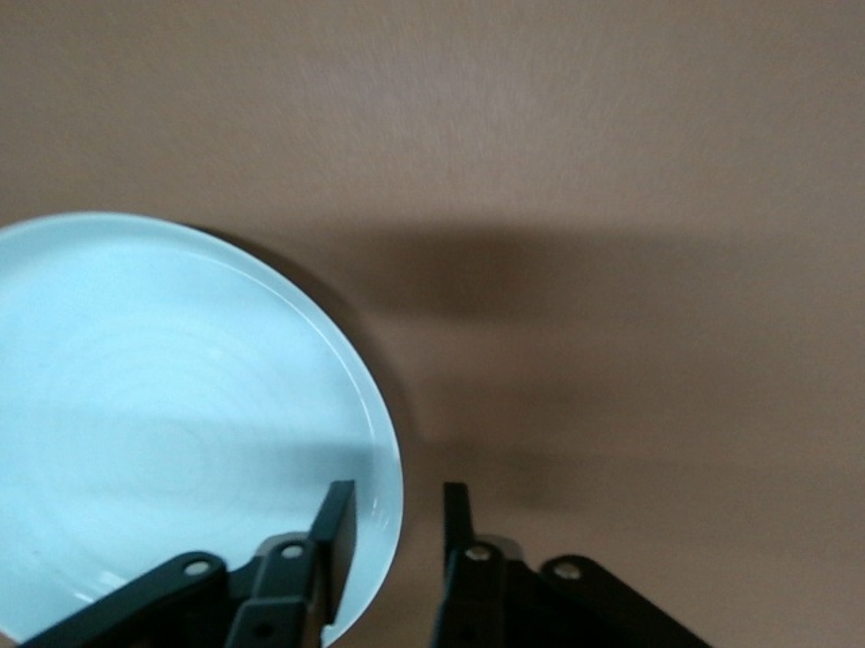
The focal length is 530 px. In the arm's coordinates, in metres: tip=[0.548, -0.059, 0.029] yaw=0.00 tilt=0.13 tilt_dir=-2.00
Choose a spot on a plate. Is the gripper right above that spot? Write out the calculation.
Plate: pixel (187, 404)
Where the gripper would land: (411, 464)
Offset right in the image ≈ -0.083 m
Offset up in the image ≈ 0.023 m
Image right, in the arm's axes = (cos(yaw), sin(yaw)) = (cos(0.00), sin(0.00)) = (1.000, 0.000)
Image up, in the arm's axes = (-sin(yaw), cos(yaw)) = (0.000, 1.000)
Move = offset right × image right + offset up × image up = -0.083 × (1.000, 0.000) + 0.023 × (0.000, 1.000) = (-0.083, 0.023) m
Target = tip + move = (0.548, -0.059) + (-0.083, 0.023) = (0.465, -0.036) m
Length of the move = √((-0.083)² + 0.023²) = 0.086 m
Lined up (within 0.02 m)? 0.086 ≥ 0.02, so no
